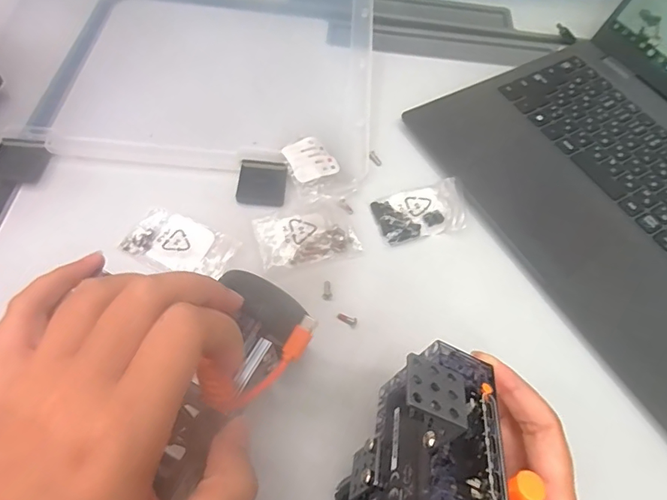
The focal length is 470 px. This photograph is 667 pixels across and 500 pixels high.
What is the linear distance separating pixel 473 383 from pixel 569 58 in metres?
0.389

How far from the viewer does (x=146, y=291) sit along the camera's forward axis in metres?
0.172

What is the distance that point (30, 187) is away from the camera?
36.1cm

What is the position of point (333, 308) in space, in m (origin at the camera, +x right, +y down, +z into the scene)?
(0.000, 0.041, 0.327)

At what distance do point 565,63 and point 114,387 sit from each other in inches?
19.17

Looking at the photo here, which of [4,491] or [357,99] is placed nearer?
[4,491]

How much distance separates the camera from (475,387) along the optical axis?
221mm

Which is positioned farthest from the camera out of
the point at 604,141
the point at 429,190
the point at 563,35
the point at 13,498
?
the point at 563,35

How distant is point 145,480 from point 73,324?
0.196 feet

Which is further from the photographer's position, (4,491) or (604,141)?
(604,141)

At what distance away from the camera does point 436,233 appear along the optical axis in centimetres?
37.0

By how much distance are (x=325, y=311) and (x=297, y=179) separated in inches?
4.30

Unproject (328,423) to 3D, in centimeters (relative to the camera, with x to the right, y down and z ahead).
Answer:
(-0.3, 11.0, 29.8)

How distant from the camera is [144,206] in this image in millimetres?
348

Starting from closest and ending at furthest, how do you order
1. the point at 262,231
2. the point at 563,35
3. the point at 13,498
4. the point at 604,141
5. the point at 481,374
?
the point at 13,498, the point at 481,374, the point at 262,231, the point at 604,141, the point at 563,35

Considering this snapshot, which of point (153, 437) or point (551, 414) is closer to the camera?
point (153, 437)

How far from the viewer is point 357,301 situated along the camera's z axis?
0.333 meters

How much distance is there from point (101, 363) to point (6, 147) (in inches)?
11.72

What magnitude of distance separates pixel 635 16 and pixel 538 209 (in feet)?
0.786

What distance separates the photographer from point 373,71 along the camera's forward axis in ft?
1.435

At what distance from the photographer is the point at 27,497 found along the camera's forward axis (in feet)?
0.476

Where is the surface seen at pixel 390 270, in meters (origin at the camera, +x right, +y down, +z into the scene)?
(0.043, 0.015, 0.349)

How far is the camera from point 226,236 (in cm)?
34.7
